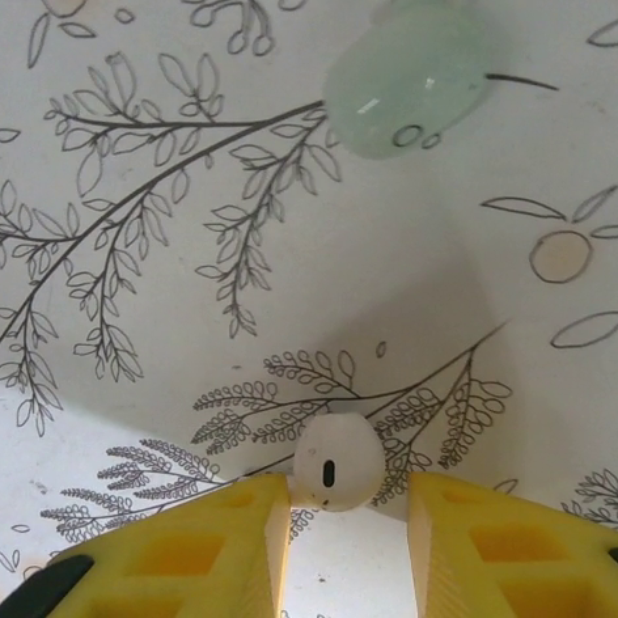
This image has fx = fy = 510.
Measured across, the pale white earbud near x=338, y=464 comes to 1.6 cm.
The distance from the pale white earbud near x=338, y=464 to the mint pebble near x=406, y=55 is 6.3 cm.
